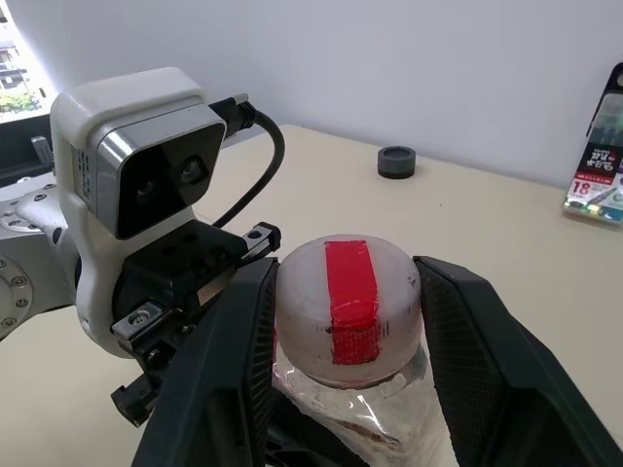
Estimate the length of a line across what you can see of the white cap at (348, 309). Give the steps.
Actual size ≈ 3.8 cm
Edge pixels: (348, 235), (348, 386)
Apparent size = 386 − 235 = 151 px
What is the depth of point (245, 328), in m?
0.067
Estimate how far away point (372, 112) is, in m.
0.711
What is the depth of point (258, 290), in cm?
7.7
